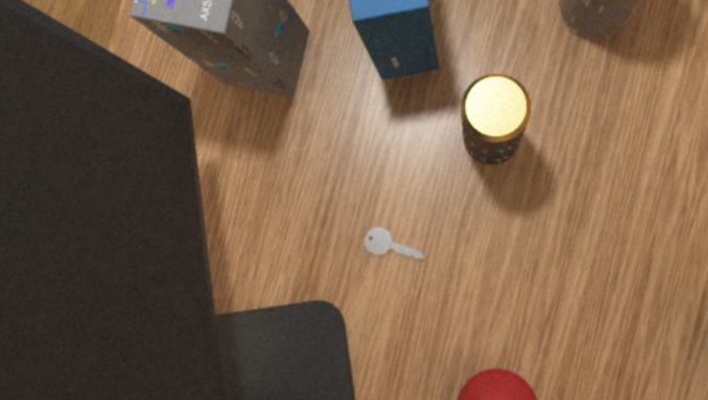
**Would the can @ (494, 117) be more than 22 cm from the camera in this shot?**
yep

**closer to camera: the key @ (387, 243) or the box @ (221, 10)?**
the box

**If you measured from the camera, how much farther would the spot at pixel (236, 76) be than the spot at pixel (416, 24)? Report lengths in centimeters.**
10.9 cm

